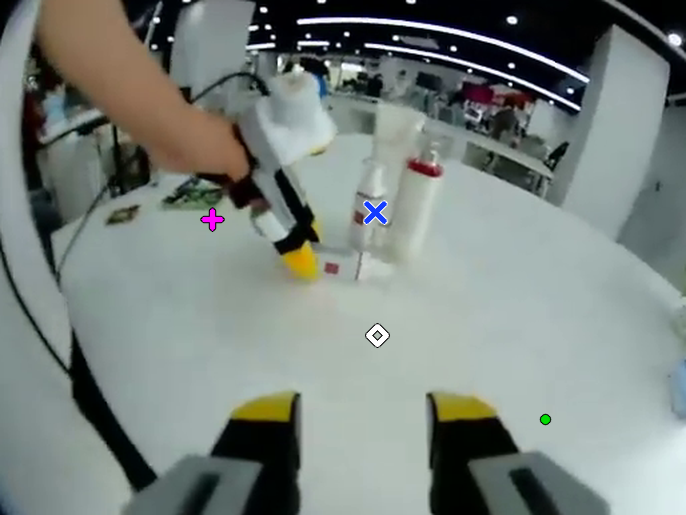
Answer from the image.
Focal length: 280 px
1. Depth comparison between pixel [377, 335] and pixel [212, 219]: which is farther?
Pixel [212, 219]
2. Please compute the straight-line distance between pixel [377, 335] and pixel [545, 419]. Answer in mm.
Approx. 189 mm
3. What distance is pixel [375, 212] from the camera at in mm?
Approx. 321 mm
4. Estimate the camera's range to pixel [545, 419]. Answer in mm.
Approx. 175 mm
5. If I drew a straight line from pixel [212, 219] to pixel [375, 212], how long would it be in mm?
Approx. 242 mm
